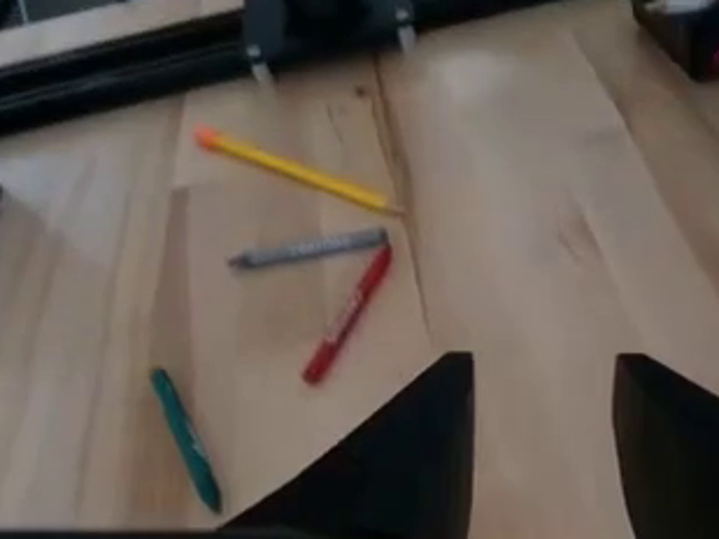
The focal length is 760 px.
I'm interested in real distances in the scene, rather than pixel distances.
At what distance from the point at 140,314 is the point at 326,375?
12.0 centimetres

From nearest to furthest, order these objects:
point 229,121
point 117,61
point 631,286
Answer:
point 631,286 < point 229,121 < point 117,61

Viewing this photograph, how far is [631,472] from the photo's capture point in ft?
0.304

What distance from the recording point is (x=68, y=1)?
297.7 centimetres

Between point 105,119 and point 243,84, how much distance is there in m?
0.102

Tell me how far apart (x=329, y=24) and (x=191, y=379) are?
29.0 cm

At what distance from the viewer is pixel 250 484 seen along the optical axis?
0.327m

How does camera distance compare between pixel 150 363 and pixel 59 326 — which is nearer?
pixel 150 363

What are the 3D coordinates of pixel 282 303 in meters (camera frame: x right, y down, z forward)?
(-0.037, 0.017, 0.397)

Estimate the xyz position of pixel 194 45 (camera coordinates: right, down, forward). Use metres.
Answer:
(-0.122, -0.171, 0.599)

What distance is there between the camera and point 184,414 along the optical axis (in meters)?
0.363

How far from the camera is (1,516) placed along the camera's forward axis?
1.154ft

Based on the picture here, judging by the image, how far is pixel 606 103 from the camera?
0.443 meters

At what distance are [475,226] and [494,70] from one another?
5.97 inches

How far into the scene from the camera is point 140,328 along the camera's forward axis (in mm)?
413

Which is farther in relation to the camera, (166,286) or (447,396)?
(166,286)

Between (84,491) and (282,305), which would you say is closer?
(84,491)

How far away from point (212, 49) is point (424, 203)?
0.247 meters

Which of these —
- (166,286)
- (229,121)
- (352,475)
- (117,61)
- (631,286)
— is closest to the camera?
(352,475)

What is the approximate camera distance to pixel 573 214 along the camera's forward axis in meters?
0.385

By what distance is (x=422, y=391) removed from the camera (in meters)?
0.092

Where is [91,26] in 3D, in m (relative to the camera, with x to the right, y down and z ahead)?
(-0.224, -0.209, 0.688)

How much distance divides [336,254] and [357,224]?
0.024 metres
